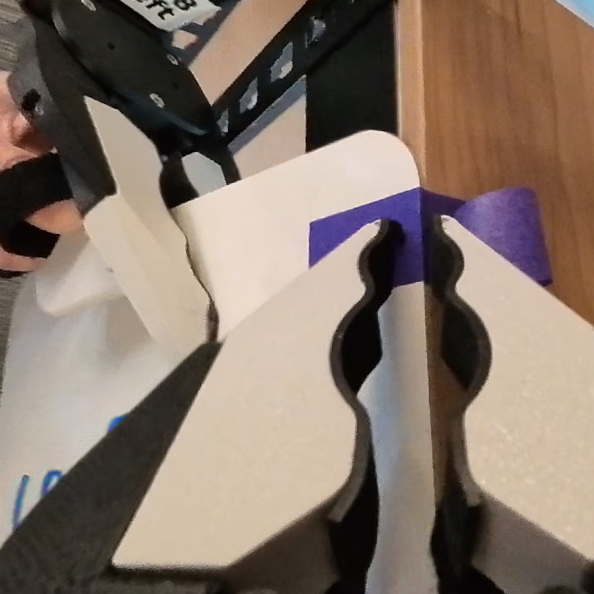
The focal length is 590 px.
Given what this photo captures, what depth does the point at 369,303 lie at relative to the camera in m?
0.105

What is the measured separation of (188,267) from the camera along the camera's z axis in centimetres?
20.2

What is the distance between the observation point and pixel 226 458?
0.080 meters

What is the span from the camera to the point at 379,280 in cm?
12.3

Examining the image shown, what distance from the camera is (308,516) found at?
0.232 feet
